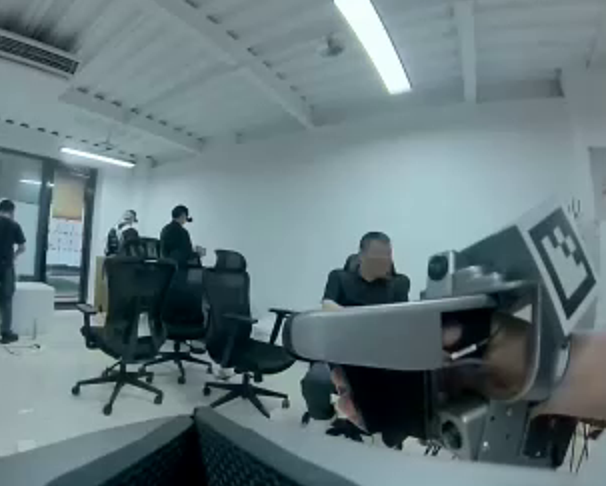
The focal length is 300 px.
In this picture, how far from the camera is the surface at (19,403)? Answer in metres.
1.159 m.

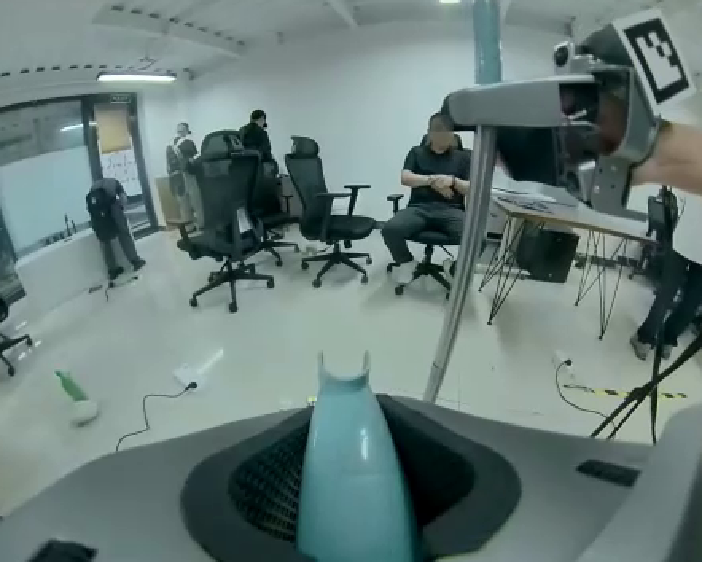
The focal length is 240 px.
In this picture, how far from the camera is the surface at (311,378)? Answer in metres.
1.098 m.

